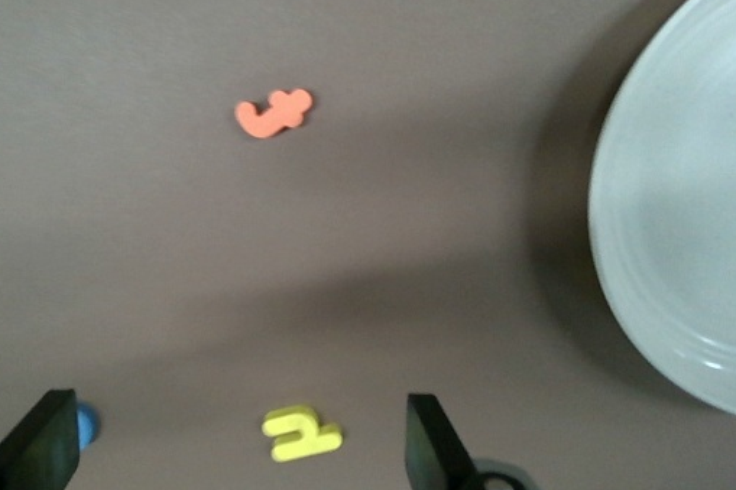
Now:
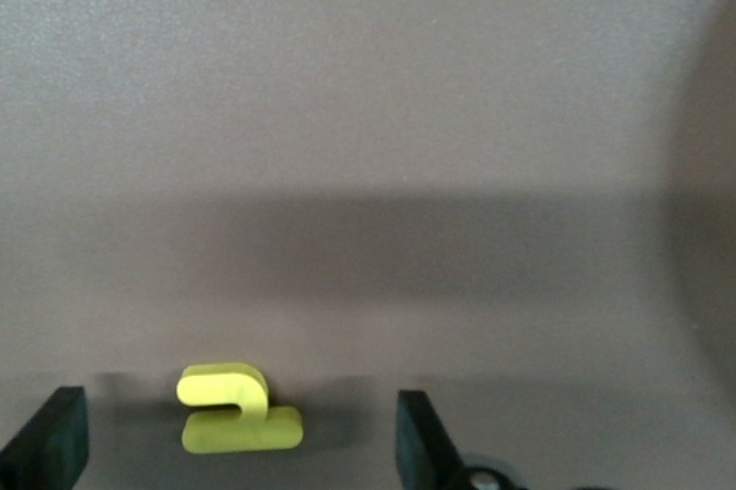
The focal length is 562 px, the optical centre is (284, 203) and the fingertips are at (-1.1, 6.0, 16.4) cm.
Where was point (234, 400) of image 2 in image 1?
[297, 428]
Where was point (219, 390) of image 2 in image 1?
[288, 424]
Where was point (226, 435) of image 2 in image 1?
[296, 448]
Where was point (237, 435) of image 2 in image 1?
[303, 447]
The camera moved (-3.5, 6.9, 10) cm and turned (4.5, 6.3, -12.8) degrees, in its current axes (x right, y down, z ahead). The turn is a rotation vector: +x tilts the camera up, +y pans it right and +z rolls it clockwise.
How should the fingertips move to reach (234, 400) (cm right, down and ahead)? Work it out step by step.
In image 1: (297, 428)
Lens distortion: small
Corrected for the turn = (297, 428) rotated by (-4.5, -6.3, 12.8) degrees = (177, 473)
Disparity in y = 473 - 400 = 73 px
Pixels from centre = 473 - 203 = 270 px
Depth = (focal length * move down - pixels from centre * move ahead) / disparity = (562 * 6.9 - 270 * 10) / 73 = (3877.8 - 2700) / 73 = 1177.8 / 73 = 16.1 cm
Right of the camera = (x - centre x) * depth / focal length = (234 - 284) * 16.1 / 562 = -1.4 cm
Down from the camera = (y - centre y) * depth / focal length = (400 - 203) * 16.1 / 562 = 5.6 cm
From the fingertips = (right, down, depth) - fingertips = (-1.4, 5.6, 16.1) - (-1.1, 6.0, 16.4) = (-0.3, -0.4, -0.3) cm
If I closed now, would that point be between the fingertips? yes
